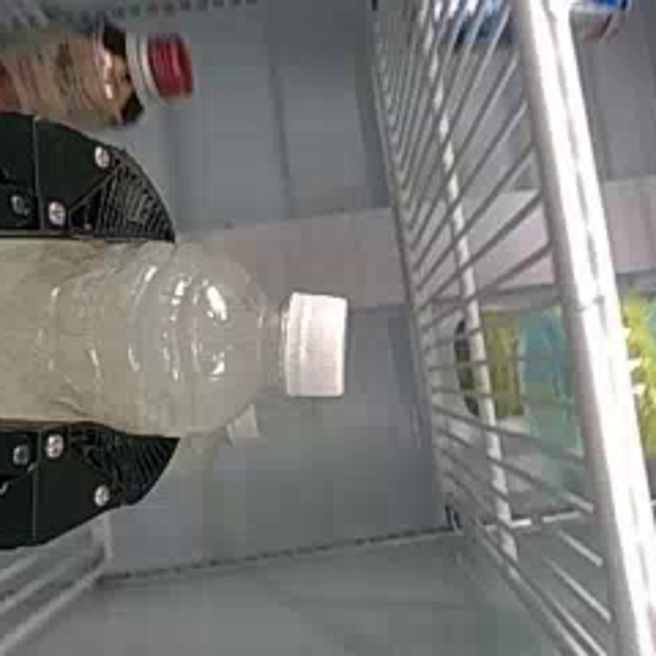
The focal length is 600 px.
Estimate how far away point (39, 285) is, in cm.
14.6
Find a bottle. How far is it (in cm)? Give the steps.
Pixel: (132, 334)
Opposite edges: (106, 423), (110, 246)
Apparent span = sqrt((110 - 106)**2 + (423 - 246)**2) = 177 px
True span ~ 4.5 cm
Distance = focal length * true span / apparent span = 600 * 4.5 / 177 = 15.3 cm
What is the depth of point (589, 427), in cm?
16.5
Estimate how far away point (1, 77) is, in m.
0.348
